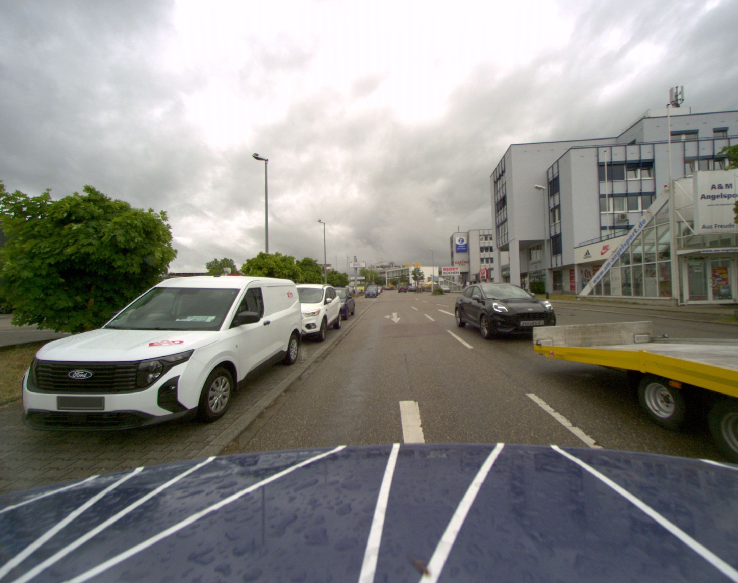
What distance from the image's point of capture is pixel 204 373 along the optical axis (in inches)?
142

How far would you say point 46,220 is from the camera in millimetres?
6150

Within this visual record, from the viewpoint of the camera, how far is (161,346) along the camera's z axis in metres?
3.87

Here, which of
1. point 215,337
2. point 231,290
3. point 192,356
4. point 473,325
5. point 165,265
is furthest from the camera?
point 473,325

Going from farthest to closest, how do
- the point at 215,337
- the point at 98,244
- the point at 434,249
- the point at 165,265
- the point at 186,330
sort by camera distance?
the point at 434,249, the point at 165,265, the point at 98,244, the point at 186,330, the point at 215,337

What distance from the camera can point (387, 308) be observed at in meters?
22.4

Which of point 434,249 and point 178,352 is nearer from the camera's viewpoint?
point 178,352

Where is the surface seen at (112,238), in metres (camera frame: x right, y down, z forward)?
(-4.36, -0.91, 5.74)

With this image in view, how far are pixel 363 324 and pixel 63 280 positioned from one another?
974 centimetres

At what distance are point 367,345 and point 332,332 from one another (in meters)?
3.15

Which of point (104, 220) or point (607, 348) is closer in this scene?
point (607, 348)

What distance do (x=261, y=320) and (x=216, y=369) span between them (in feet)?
4.97

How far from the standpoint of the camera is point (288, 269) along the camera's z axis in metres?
13.5

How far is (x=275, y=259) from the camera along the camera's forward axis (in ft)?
45.1

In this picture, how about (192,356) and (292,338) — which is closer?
(192,356)

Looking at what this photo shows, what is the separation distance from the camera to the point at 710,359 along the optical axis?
383cm

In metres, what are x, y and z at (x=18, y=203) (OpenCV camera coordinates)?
(-6.05, -1.53, 5.97)

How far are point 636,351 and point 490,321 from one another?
3029 mm

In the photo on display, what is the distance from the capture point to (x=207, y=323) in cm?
557

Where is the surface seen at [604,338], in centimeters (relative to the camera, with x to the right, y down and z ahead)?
(411, 82, 498)

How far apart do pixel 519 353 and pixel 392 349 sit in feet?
10.3

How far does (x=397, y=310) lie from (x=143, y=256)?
1560cm

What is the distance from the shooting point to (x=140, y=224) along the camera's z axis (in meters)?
6.20
